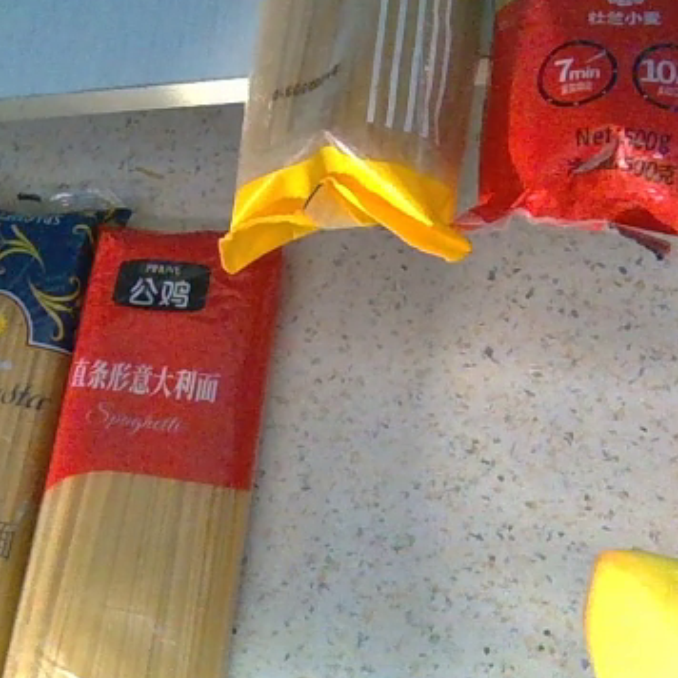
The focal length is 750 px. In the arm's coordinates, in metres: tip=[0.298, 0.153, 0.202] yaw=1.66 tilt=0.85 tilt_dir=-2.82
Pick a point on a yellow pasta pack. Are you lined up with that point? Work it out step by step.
Yellow pasta pack: at (370, 40)
Spot straight below the gripper: (424, 595)
Gap right in the image ~ 0.005 m (as if seen from straight overhead; perspective puts the point's pixel left of the landing spot)
Gap up in the image ~ 0.155 m
Image right, in the arm's axes = (cos(yaw), sin(yaw)) = (cos(1.66), sin(1.66)) = (-0.089, 0.996)
Image up, in the arm's axes = (-sin(yaw), cos(yaw)) = (-0.996, -0.089)
Move = gap right * image right + gap up * image up = 0.005 * (-0.089, 0.996) + 0.155 * (-0.996, -0.089) = (-0.155, -0.009) m
Goal = tip + move = (0.298, 0.153) + (-0.155, -0.009) = (0.143, 0.144) m
Distance to move = sqrt((-0.155)**2 + (-0.009)**2) = 0.155 m
Lined up (within 0.02 m)? 0.155 >= 0.02, so no
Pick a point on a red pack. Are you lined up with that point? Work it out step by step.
Red pack: at (151, 478)
Spot straight below the gripper: (424, 595)
Gap right in the image ~ -0.094 m
Gap up in the image ~ 0.042 m
Image right, in the arm's axes = (cos(yaw), sin(yaw)) = (cos(1.66), sin(1.66)) = (-0.089, 0.996)
Image up, in the arm's axes = (-sin(yaw), cos(yaw)) = (-0.996, -0.089)
Move = gap right * image right + gap up * image up = -0.094 * (-0.089, 0.996) + 0.042 * (-0.996, -0.089) = (-0.033, -0.097) m
Goal = tip + move = (0.298, 0.153) + (-0.033, -0.097) = (0.265, 0.056) m
Distance to move = sqrt((-0.033)**2 + (-0.097)**2) = 0.102 m
Lined up (within 0.02 m)? 0.102 >= 0.02, so no
